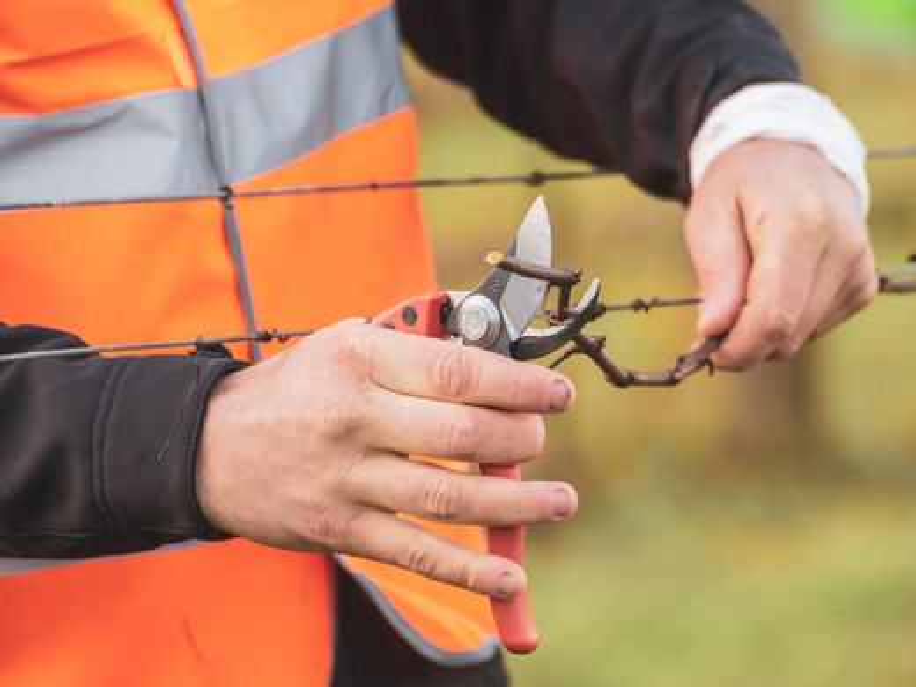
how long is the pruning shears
18.8 cm

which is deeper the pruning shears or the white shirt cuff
The white shirt cuff

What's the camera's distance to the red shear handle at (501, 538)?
74.4 cm

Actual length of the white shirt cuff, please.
8.5 cm

